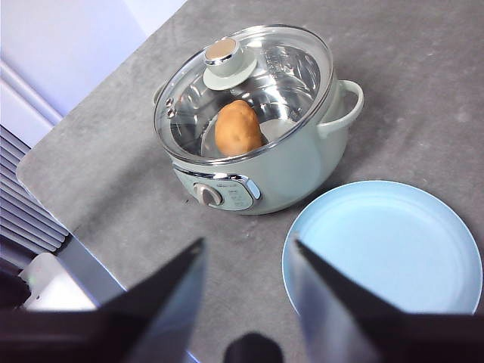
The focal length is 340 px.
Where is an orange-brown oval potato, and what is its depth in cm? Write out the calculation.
Location: (237, 130)
Edge pixels: (215, 135), (257, 121)
Size in pixels = √((257 - 215)² + (135 - 121)²) = 44 px
Physical size ≈ 6.0 cm
Distance = focal length × physical size / size in pixels = 340 × 6.0 / 44 = 46.4 cm
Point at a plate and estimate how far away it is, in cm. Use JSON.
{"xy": [387, 234], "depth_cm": 39.9}
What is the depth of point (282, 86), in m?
0.506
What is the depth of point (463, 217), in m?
0.385
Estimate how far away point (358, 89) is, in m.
0.379
